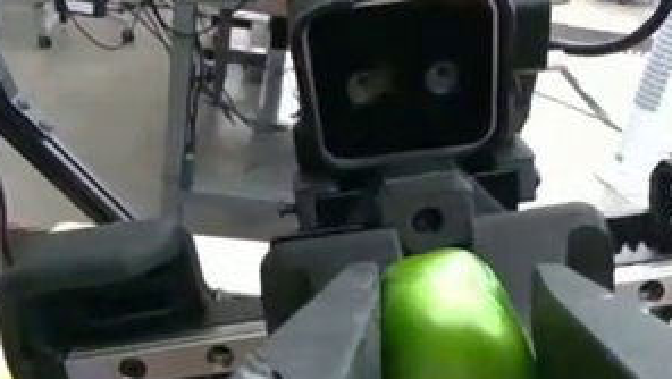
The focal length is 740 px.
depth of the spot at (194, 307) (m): 0.18
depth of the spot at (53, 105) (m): 2.64
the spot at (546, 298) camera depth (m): 0.10
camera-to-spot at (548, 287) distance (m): 0.10
